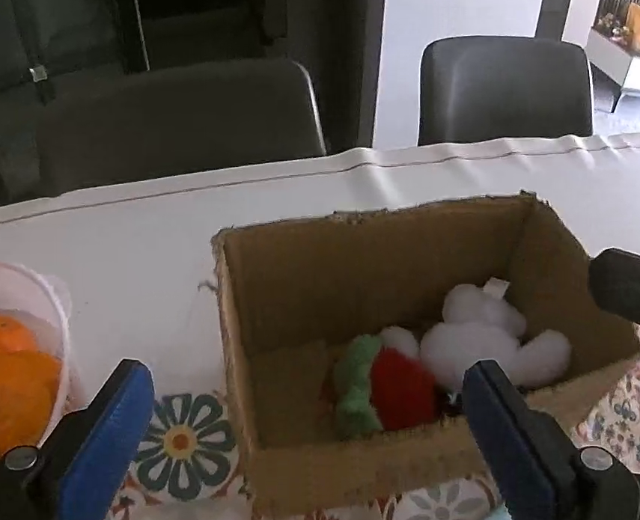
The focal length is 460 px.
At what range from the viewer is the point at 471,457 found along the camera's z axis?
26.1cm

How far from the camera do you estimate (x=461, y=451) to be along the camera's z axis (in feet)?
0.794

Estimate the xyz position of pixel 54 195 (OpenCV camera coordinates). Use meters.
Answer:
(-0.350, -0.083, 0.531)

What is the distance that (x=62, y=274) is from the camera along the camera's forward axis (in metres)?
0.445

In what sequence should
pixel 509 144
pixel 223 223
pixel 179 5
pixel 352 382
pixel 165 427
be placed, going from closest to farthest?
pixel 352 382 < pixel 165 427 < pixel 223 223 < pixel 509 144 < pixel 179 5

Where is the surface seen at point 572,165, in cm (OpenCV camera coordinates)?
(37.1, -13.5, 59.4)

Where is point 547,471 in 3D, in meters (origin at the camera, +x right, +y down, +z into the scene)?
(0.043, 0.040, 0.072)

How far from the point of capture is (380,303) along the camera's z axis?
1.169ft

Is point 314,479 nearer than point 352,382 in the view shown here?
Yes

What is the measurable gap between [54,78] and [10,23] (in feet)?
0.818

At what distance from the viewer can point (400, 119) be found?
155.1cm

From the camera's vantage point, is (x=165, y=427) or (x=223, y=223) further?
(x=223, y=223)

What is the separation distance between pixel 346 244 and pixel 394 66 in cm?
126.6

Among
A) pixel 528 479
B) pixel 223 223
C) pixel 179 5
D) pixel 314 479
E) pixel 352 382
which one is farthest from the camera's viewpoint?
pixel 179 5

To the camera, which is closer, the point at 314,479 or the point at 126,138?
the point at 314,479

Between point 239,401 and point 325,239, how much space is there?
0.418ft

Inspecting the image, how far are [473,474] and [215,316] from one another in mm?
267

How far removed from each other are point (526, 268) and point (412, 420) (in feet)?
0.485

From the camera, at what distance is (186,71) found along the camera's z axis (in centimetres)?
51.6

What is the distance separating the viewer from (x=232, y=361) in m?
0.220

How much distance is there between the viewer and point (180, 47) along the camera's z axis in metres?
2.427

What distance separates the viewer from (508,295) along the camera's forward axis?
0.367 meters

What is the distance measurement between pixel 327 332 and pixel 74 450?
304mm
